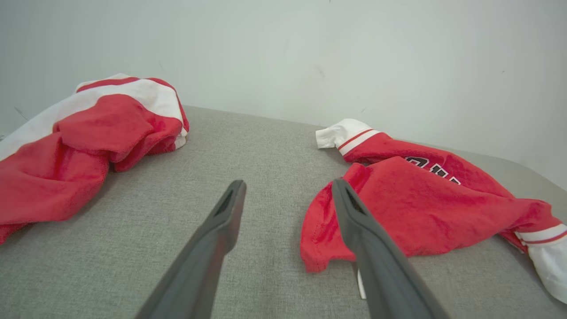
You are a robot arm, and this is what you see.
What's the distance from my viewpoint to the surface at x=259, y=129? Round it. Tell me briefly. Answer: The surface at x=259, y=129 lies at roughly 13 inches from the camera.
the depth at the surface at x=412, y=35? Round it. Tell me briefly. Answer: The surface at x=412, y=35 lies at roughly 22 inches from the camera.
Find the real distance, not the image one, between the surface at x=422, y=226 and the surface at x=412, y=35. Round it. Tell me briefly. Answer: A string stretched from the surface at x=422, y=226 to the surface at x=412, y=35 would measure 22 inches.
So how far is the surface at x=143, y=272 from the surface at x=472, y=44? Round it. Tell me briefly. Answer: The estimated distance from the surface at x=472, y=44 to the surface at x=143, y=272 is 34 inches.
